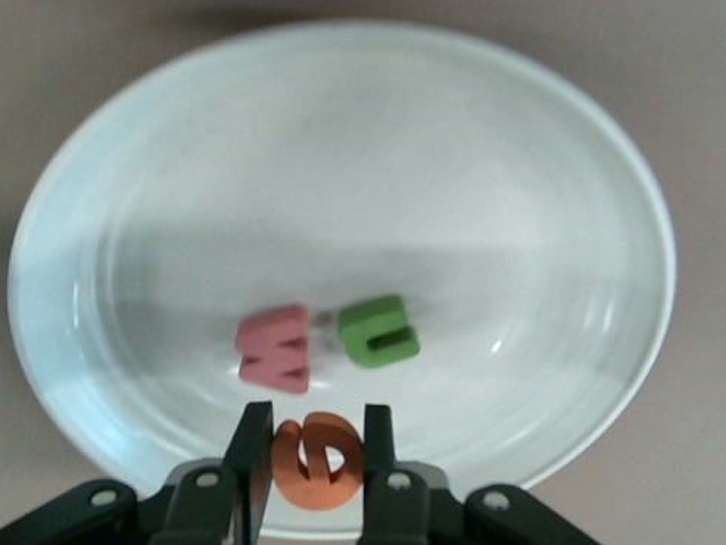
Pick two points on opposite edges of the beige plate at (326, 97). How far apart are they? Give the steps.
Actual span ~ 18.5 cm
Opposite edges: (11, 255), (675, 261)
Span in the image = sqrt((675 - 11)**2 + (261 - 255)**2) = 664 px
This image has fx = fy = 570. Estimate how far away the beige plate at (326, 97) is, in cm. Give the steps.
Depth = focal length * actual span / span in the image = 570 * 18.5 / 664 = 15.9 cm
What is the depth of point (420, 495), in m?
0.11
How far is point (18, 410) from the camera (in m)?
0.22
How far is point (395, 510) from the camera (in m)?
0.11
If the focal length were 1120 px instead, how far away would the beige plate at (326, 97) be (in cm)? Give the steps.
Depth = focal length * actual span / span in the image = 1120 * 18.5 / 664 = 31.2 cm
